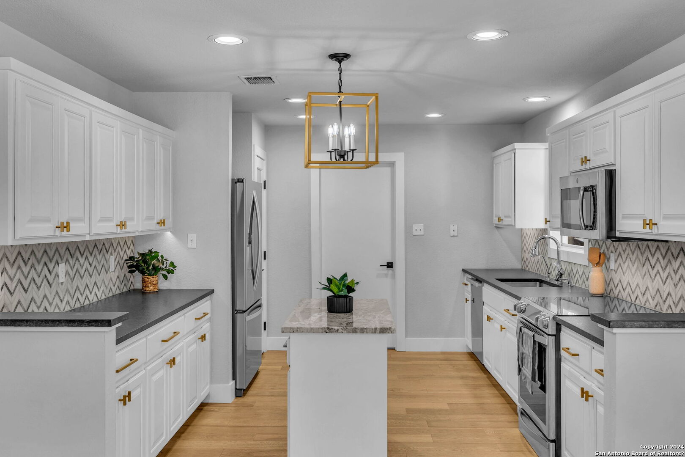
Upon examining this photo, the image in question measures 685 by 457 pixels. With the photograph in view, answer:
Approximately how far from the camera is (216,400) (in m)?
4.07

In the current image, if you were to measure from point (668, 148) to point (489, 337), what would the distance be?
8.18 ft

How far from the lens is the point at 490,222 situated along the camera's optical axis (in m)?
5.62

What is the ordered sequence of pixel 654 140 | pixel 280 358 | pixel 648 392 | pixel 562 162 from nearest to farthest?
pixel 648 392 → pixel 654 140 → pixel 562 162 → pixel 280 358

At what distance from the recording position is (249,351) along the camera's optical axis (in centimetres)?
437

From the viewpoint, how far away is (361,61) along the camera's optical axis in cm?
329

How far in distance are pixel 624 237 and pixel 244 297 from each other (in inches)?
110

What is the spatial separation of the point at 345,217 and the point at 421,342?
1629 mm

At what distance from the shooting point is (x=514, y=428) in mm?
3574

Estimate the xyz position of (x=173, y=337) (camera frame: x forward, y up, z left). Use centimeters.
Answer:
(317, -68, 106)

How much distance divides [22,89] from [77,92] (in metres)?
0.44

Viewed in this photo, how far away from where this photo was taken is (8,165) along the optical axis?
87.2 inches

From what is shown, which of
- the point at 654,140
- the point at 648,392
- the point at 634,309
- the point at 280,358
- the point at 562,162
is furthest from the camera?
the point at 280,358

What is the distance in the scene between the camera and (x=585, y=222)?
322cm

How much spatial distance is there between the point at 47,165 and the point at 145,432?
1496mm

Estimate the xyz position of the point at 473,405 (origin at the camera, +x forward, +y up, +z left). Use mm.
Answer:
(4016, -1401, -1040)

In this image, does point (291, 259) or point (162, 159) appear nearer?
point (162, 159)

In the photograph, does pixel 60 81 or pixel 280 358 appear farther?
pixel 280 358

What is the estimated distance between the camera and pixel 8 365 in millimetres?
2262

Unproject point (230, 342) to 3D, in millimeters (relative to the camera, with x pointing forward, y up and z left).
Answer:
(4090, -919, 905)

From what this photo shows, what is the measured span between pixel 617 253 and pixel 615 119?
1097 mm

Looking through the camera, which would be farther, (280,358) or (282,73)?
(280,358)

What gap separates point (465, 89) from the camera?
13.3ft
